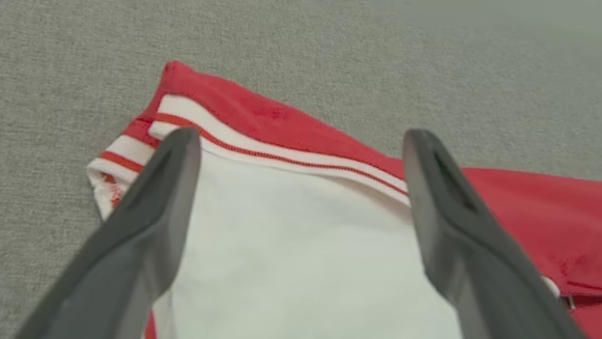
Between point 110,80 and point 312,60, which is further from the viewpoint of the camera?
point 312,60

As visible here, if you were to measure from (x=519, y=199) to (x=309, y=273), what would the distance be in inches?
5.16

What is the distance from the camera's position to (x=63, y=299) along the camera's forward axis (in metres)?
0.068

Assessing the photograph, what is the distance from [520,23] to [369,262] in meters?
0.361

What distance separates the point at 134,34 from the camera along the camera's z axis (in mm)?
247

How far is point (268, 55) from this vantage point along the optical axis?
274mm

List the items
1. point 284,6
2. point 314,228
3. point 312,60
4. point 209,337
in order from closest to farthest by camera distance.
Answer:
point 209,337
point 314,228
point 312,60
point 284,6

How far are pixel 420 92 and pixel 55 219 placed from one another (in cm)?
21.2

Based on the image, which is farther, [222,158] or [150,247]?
[222,158]

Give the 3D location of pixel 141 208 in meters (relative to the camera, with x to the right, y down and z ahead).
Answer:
(-0.026, 0.006, 0.082)

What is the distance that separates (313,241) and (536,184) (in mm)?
139

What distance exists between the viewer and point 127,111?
0.702 feet

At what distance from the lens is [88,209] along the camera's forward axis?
0.180 metres

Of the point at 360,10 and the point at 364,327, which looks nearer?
the point at 364,327

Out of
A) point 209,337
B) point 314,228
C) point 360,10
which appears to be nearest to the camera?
point 209,337

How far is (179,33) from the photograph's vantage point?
261mm

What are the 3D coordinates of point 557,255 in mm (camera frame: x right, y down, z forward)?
(125, 41, 250)

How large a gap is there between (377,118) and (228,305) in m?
0.136

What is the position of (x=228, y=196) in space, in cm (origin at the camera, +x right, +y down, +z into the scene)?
(-2.8, 1.0, 20.1)

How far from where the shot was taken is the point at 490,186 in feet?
0.858

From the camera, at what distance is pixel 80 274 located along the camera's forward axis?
2.80 inches

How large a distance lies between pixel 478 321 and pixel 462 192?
0.023 m

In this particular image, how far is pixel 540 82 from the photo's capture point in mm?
371
